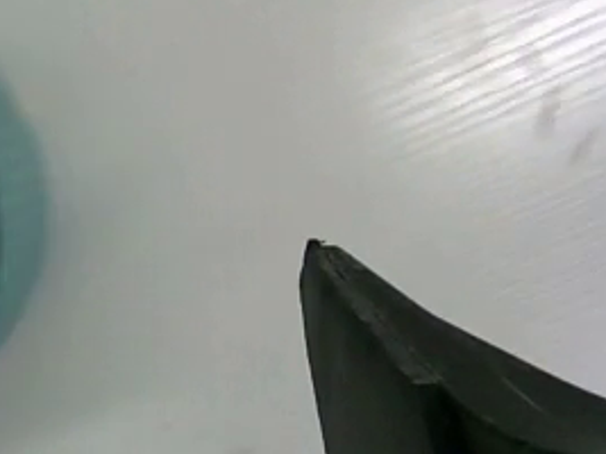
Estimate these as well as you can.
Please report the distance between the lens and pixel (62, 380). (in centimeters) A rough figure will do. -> 33 centimeters.
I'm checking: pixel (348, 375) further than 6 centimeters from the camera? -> yes
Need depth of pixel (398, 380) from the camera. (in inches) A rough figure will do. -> Depth: 4 inches.
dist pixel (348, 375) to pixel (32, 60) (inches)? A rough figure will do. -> Just about 9 inches.
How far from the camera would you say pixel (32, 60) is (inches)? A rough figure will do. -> Its depth is about 12 inches.
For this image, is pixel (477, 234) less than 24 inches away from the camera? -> yes
